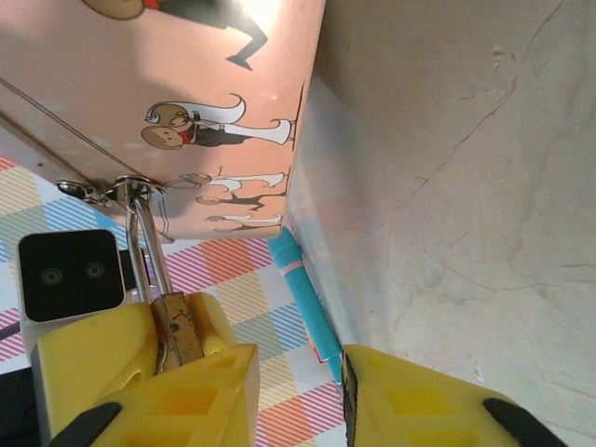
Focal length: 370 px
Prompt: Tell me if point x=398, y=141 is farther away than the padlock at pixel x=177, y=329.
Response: yes

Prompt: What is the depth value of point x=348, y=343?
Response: 0.443 m

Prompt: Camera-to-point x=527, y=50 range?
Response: 0.089 m

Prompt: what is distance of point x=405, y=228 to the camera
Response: 0.189 m

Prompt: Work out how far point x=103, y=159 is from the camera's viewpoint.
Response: 0.115 m

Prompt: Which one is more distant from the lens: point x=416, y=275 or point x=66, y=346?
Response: point x=416, y=275

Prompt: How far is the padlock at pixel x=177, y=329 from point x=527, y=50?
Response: 0.115 m

